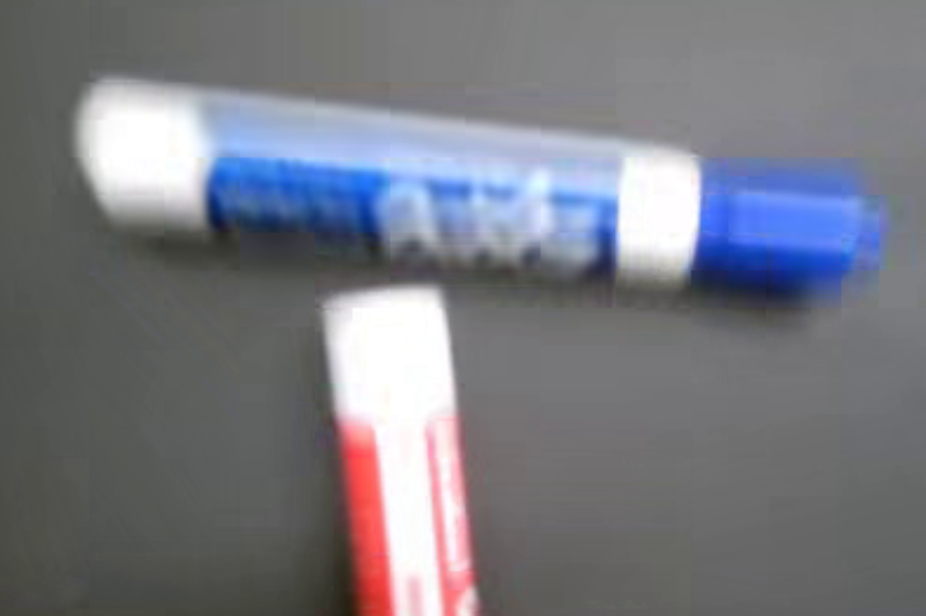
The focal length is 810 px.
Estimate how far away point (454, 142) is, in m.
0.135
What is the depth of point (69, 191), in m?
0.153
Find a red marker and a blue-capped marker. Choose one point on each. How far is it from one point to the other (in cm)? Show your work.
Red marker: at (386, 335), depth ~ 11.8 cm
Blue-capped marker: at (177, 158), depth ~ 13.2 cm
Gap across the image ~ 4.6 cm
Depth gap = 13.2 - 11.8 = 1.4 cm
Total distance = sqrt(gap across the image**2 + depth gap**2) = sqrt(4.6**2 + 1.4**2) = 4.8 cm
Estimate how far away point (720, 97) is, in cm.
14.9
